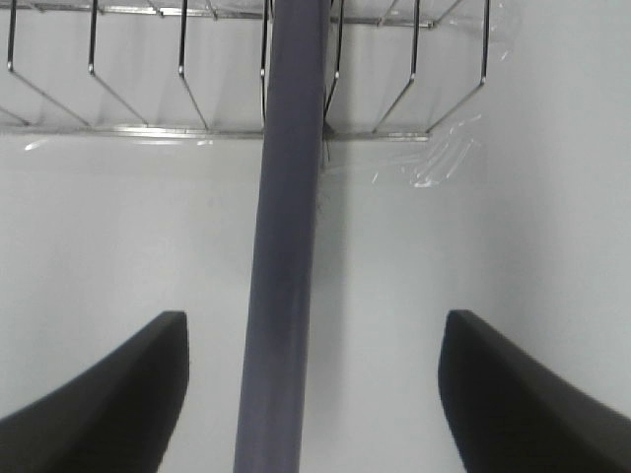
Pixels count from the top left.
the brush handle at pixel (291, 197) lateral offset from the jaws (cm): 0.9 to the left
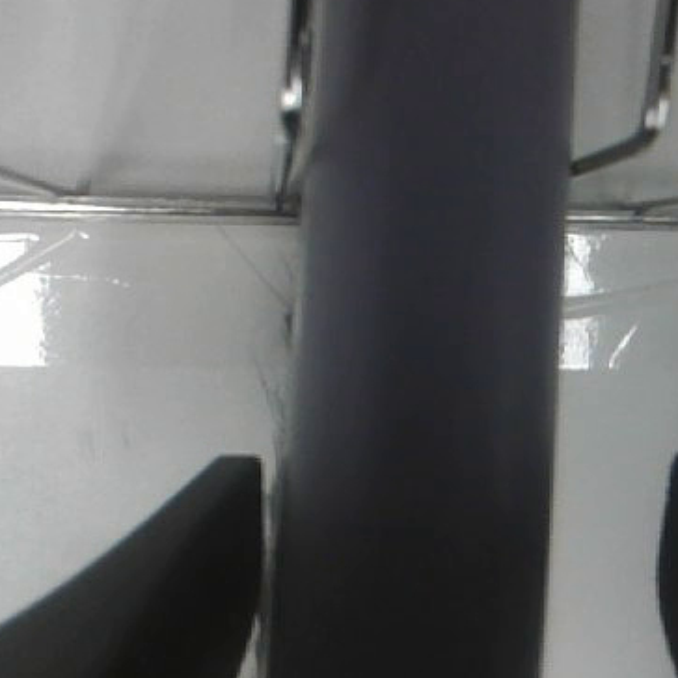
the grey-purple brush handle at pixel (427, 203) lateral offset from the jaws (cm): 0.4 to the left
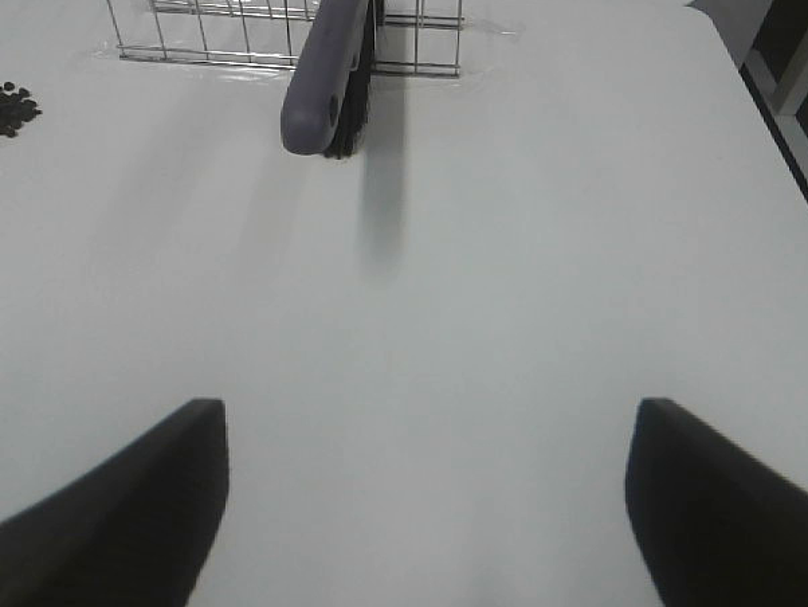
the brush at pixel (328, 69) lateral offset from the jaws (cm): 4.8 to the left
